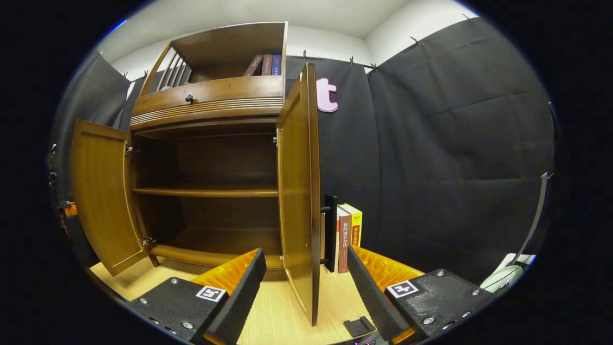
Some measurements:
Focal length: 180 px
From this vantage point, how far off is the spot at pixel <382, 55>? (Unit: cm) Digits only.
159.6

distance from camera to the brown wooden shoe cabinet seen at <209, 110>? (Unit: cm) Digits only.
43.6

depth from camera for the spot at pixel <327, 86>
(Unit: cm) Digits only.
113.3

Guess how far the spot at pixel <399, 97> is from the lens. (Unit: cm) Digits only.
98.4

